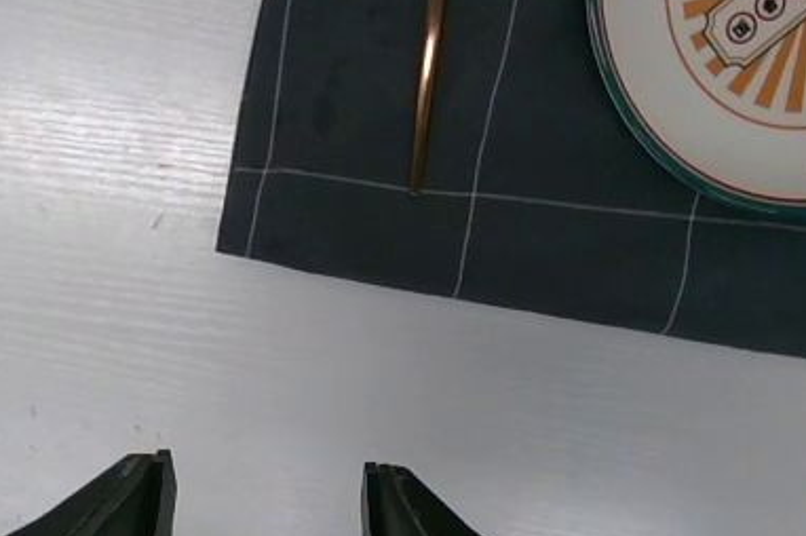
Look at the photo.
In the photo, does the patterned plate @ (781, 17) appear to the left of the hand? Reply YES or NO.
NO
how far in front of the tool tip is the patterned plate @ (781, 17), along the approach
approximately 25.9 cm
